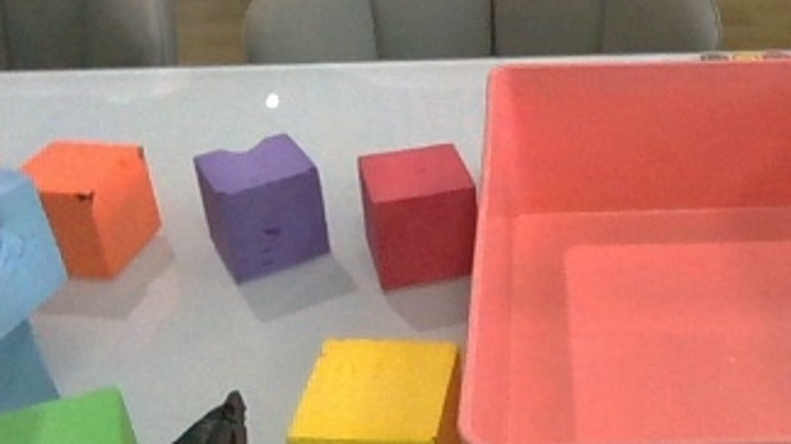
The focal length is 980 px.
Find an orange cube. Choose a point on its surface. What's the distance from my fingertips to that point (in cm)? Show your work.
Where the fingertips would meet: at (607, 417), depth ≈ 10.0 cm
Orange cube: at (93, 206), depth ≈ 55.9 cm
Forward = object depth - fingertip depth = 55.9 - 10.0 = 45.9 cm
Right of the fingertips ≈ -26.0 cm
Down from the fingertips ≈ -1.9 cm
Total distance = √(forward² + right² + down²) = √(45.9² + (-26.0)² + (-1.9)²) = 52.8 cm
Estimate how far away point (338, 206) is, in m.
0.659
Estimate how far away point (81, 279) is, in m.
0.588
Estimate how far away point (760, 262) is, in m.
0.586
